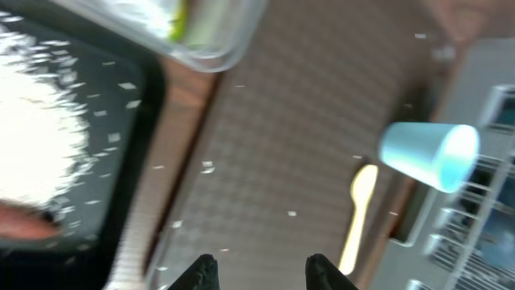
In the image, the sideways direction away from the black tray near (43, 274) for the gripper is right.
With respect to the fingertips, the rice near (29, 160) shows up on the left side of the frame.
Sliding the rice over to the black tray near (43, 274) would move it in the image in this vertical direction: down.
